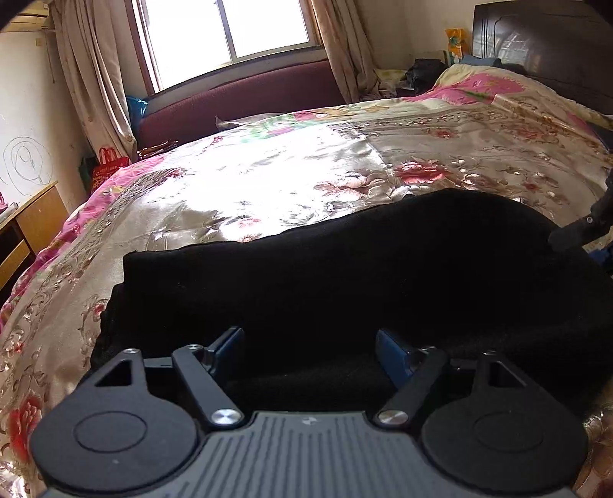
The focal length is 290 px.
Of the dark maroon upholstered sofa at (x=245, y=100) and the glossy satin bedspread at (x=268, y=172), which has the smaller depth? glossy satin bedspread
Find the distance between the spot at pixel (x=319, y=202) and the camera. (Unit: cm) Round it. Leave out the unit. 37
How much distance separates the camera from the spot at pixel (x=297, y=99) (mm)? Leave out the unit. 1806
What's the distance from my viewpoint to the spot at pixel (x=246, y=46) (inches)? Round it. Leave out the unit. 68
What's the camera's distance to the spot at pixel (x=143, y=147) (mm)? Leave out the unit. 1763
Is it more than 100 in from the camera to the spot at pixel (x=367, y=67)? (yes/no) No.
